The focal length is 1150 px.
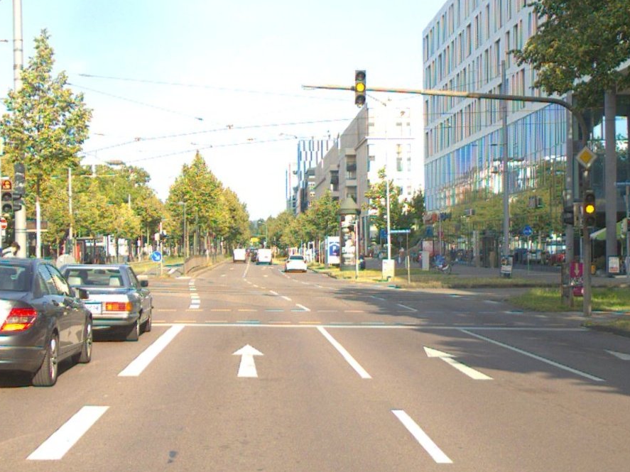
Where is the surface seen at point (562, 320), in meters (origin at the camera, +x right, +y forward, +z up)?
(5.95, 27.60, -1.94)

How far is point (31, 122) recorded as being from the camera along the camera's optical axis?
30.9 meters

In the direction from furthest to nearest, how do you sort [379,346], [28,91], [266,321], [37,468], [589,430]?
[28,91] → [266,321] → [379,346] → [589,430] → [37,468]

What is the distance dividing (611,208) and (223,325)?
148 ft

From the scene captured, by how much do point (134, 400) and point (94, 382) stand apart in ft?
5.94

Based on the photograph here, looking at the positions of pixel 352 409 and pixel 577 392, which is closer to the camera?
pixel 352 409

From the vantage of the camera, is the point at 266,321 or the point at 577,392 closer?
the point at 577,392

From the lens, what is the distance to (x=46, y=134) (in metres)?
30.3

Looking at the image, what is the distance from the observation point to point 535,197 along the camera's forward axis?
79639 mm

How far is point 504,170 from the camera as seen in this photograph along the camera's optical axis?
215 feet

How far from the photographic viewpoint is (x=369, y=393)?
1290 centimetres

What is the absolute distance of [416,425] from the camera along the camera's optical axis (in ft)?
34.2

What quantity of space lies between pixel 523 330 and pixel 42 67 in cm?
1547

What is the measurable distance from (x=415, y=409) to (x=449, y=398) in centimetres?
112

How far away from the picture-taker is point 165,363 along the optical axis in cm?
1604

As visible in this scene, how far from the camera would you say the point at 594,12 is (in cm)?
2296

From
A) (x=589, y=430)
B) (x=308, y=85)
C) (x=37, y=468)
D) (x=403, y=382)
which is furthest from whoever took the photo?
(x=308, y=85)

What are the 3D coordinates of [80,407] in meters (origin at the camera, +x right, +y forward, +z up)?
(-2.34, 11.39, -1.62)

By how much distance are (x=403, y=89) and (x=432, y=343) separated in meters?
9.92

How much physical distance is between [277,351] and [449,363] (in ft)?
10.0

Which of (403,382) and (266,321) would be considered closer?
(403,382)

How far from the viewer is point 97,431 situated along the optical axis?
982 centimetres

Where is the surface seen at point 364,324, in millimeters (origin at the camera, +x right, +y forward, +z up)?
(1111, 25530, -1868)
